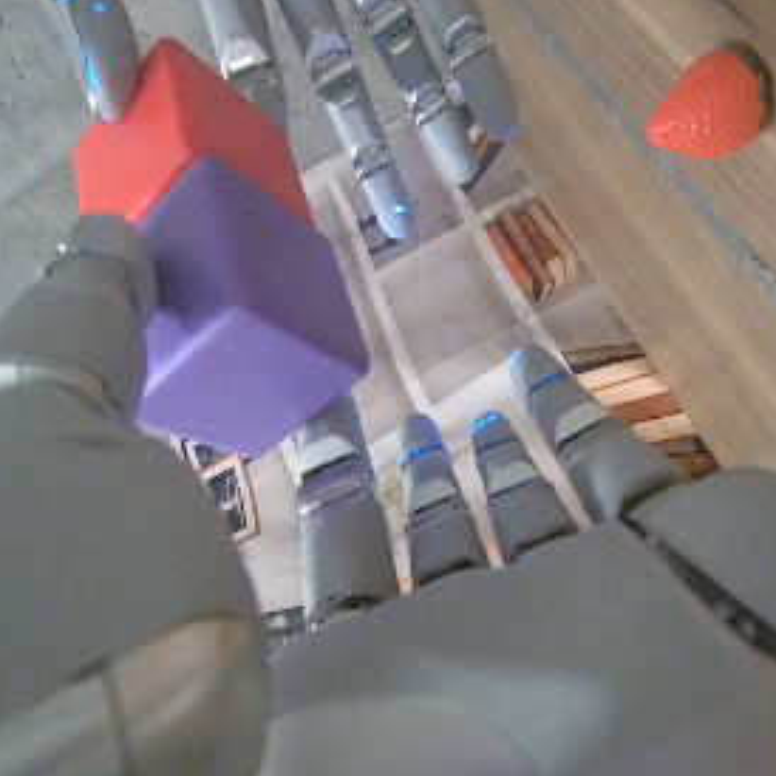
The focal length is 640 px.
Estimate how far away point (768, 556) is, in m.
0.068
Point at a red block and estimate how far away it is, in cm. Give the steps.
Position in the image: (194, 120)
Opposite edges: (89, 131), (281, 131)
Span in pixels = 281 - 89 = 192 px
Real span ~ 4.7 cm
Distance from the camera = focal length * real span / span in pixels = 640 * 4.7 / 192 = 15.7 cm
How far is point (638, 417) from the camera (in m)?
0.620
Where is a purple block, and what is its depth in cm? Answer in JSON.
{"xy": [256, 346], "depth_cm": 12.9}
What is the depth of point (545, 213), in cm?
77.4
